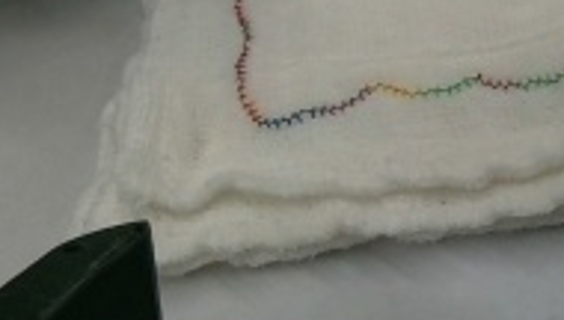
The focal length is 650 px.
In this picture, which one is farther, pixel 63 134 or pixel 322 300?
pixel 63 134

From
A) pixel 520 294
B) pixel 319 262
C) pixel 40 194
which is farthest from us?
pixel 40 194

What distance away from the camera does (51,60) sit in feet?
0.748

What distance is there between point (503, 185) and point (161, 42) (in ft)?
0.354

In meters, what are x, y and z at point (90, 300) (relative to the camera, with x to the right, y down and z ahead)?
(-0.022, 0.017, 0.079)

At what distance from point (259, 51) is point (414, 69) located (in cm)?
4.3

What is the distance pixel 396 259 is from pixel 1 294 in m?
0.089

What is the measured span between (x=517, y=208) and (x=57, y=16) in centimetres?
17.7

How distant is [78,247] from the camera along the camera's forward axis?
8.9 centimetres

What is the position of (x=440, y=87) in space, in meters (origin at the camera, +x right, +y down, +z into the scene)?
(0.039, -0.018, 0.156)

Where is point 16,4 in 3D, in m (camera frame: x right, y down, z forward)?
(-0.092, -0.055, 0.254)

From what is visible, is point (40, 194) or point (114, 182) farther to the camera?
point (40, 194)

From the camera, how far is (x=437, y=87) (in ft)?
0.512

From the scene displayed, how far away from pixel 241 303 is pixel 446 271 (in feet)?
0.156

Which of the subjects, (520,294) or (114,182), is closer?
(520,294)

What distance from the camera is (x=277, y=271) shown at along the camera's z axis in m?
0.154

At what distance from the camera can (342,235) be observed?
148mm

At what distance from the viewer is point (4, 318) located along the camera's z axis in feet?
0.238

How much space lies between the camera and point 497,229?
0.464 ft

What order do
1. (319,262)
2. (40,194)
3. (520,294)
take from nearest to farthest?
(520,294), (319,262), (40,194)

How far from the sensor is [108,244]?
88 mm

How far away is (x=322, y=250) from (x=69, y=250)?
7.3 cm

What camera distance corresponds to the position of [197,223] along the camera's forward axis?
158 mm
